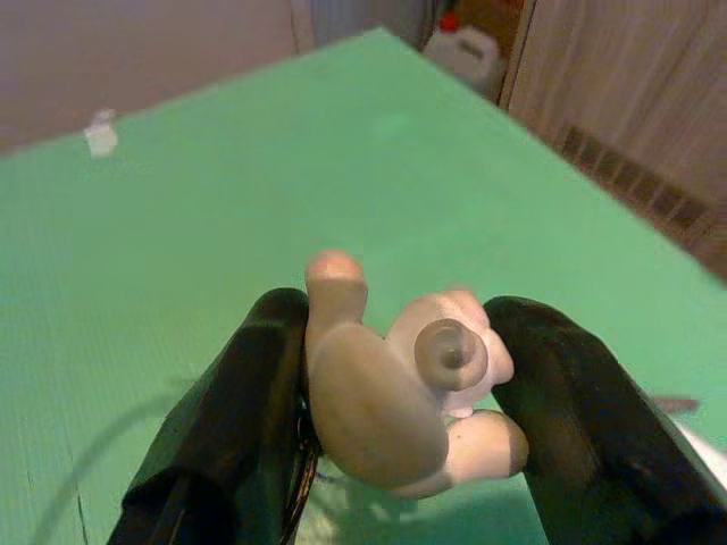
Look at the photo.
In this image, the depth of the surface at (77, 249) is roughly 263 mm.
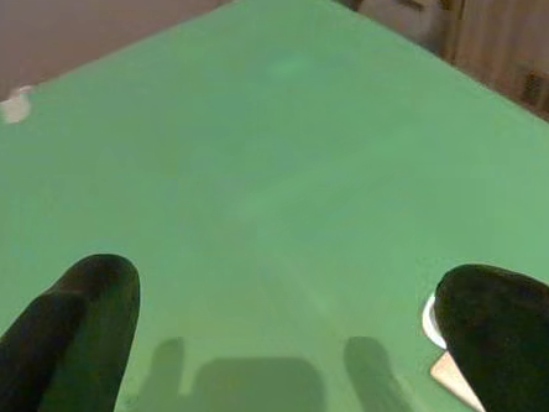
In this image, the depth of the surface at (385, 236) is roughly 229 mm.
